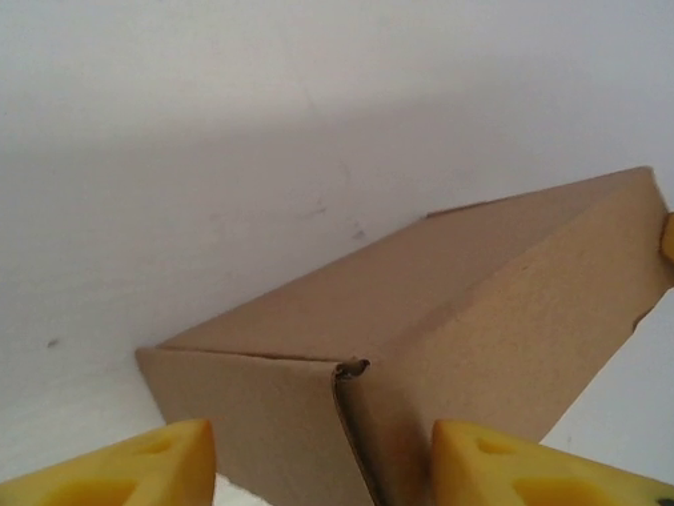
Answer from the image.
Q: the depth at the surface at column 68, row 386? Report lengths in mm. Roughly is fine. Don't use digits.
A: One hundred fifty millimetres.
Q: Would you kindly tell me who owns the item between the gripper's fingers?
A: Sorry, the photo can't show that.
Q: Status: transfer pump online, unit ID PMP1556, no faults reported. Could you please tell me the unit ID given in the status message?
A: PMP1556
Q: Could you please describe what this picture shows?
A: A brown cardboard box lies on a white, slightly marked surface, with two yellow gripper fingers at the bottom of the view.
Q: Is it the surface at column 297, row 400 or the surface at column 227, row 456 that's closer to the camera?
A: The surface at column 297, row 400.
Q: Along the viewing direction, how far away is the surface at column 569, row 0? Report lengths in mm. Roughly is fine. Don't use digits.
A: Three hundred eighty-six millimetres.
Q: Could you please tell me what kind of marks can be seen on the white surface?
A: Small dark smudges and specks
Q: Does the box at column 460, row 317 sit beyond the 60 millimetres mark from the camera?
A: Yes.
